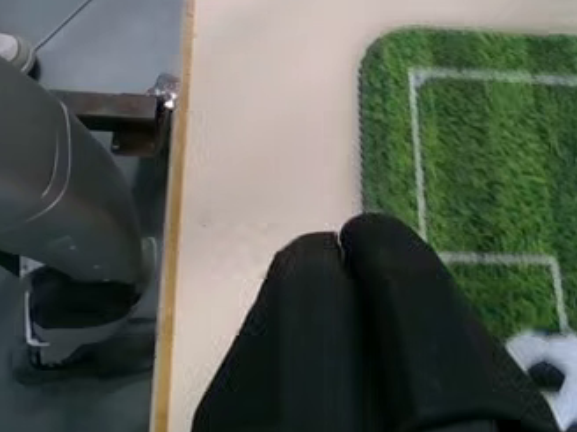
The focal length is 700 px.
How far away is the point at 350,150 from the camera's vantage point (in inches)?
6.66

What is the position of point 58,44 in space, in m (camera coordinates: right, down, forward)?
(-0.322, -0.241, 0.977)

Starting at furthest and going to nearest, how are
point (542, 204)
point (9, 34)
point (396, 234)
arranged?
point (9, 34), point (542, 204), point (396, 234)

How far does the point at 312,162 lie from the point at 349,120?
0.61 inches

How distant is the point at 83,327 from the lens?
758mm

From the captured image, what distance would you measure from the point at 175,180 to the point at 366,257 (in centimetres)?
9.1

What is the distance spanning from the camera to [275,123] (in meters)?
0.171

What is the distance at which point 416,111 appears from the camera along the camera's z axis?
0.568ft

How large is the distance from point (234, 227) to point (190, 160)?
0.019m

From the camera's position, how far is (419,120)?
0.565ft

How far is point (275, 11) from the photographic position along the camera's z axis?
0.184m

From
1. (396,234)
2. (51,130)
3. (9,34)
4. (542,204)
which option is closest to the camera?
(396,234)

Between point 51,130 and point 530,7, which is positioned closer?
point 530,7

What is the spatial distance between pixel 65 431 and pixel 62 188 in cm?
46.4

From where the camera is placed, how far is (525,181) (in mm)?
167

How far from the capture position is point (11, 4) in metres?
0.987

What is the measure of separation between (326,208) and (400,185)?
1.9 centimetres

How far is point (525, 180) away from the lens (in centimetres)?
16.8

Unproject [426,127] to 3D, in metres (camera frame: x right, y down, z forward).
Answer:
(0.034, -0.022, 0.172)

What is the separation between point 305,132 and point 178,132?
31 mm

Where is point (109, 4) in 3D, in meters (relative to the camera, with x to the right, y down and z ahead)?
(-0.258, -0.308, 1.005)

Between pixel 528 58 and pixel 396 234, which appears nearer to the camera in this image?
pixel 396 234

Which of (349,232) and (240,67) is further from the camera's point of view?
(240,67)
